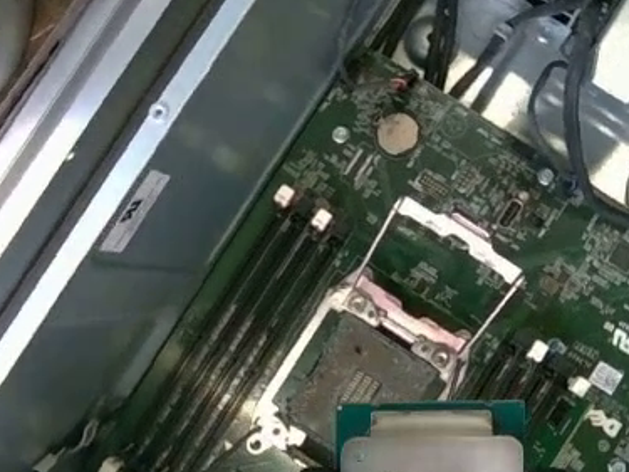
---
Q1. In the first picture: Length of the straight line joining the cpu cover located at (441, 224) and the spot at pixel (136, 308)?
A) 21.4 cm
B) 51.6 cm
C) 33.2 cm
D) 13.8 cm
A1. D

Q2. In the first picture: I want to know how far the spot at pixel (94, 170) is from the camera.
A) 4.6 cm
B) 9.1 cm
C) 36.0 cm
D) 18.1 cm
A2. D

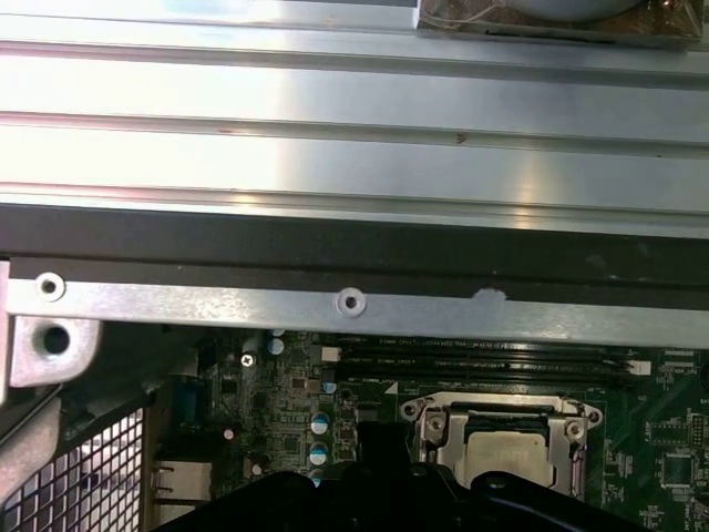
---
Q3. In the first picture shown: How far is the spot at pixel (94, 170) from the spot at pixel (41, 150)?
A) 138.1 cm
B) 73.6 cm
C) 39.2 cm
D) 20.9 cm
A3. D

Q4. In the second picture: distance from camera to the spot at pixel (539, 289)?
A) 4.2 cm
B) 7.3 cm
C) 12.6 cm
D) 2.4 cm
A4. B

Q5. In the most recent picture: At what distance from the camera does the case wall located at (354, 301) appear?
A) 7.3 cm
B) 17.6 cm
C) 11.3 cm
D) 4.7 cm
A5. A

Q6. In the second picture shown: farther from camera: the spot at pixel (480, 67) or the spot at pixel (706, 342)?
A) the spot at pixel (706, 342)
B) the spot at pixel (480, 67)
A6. B

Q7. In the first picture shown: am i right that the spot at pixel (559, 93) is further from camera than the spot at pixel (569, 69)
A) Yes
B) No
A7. A

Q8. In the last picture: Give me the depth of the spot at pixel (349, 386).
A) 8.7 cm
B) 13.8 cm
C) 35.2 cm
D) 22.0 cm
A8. D

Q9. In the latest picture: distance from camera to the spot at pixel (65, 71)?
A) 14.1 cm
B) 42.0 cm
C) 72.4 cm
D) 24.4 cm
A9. D

